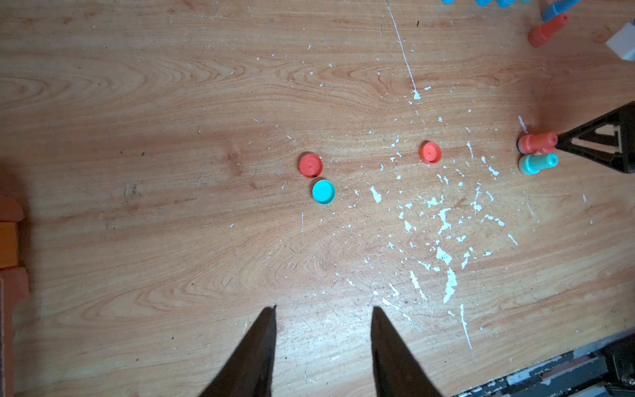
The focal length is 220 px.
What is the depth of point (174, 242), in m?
0.223
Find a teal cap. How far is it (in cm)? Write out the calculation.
Position in the image: (324, 191)
Edges: (313, 186), (335, 197)
Size in the image = √((335 − 313)² + (197 − 186)²) = 25 px
Actual size ≈ 2.8 cm
Depth = focal length × actual size ÷ size in the image = 220 × 2.8 ÷ 25 = 24.6 cm
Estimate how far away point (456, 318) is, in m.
0.269
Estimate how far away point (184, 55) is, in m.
0.245
